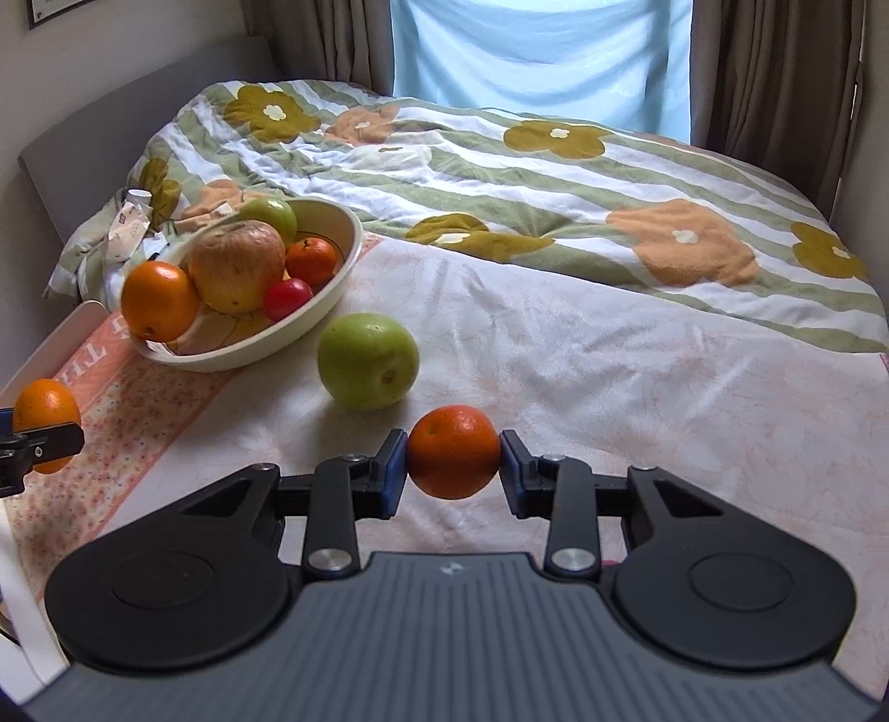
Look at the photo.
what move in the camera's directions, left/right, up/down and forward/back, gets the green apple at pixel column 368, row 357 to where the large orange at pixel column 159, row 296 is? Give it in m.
0.151 meters to the left, 0.037 meters up, 0.024 meters forward
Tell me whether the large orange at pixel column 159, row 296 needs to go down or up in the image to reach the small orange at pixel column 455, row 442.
Down
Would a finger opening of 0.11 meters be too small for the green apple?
No
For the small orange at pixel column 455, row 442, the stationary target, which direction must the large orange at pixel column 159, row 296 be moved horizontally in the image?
Right
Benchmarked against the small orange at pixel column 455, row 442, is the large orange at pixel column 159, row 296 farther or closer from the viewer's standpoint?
Farther
